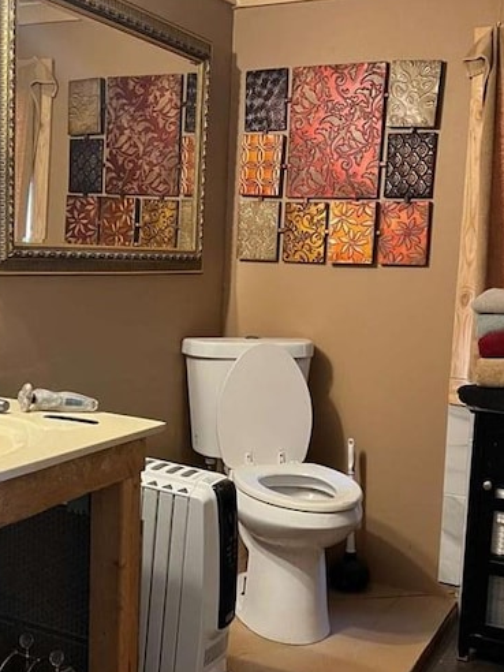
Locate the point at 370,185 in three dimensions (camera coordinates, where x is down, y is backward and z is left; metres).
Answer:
(-0.52, -3.14, -0.41)

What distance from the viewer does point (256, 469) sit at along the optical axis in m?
2.90

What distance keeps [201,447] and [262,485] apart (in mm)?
335

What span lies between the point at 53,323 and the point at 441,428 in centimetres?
141

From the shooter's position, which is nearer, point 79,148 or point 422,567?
point 79,148

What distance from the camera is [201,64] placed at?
310 cm

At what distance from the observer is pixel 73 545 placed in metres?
2.00

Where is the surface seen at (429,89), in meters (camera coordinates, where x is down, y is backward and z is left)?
(-0.82, -3.05, -0.59)

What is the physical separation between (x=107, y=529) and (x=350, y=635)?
1236mm

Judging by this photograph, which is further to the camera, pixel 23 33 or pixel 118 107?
pixel 118 107

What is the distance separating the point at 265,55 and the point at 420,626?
6.75ft

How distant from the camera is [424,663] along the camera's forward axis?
107 inches

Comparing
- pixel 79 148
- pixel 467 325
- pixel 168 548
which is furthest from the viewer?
pixel 467 325

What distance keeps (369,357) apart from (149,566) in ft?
4.36

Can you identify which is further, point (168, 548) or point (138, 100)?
point (138, 100)

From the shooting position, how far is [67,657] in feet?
6.63

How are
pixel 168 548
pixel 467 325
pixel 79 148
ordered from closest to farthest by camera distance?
pixel 168 548 < pixel 79 148 < pixel 467 325

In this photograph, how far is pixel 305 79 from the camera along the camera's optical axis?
322cm

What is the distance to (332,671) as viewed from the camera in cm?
257

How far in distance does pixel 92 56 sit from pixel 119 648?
5.26 feet

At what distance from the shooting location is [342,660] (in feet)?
8.68

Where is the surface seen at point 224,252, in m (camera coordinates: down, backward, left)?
(-0.31, -3.37, 0.10)

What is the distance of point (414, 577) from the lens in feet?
10.5
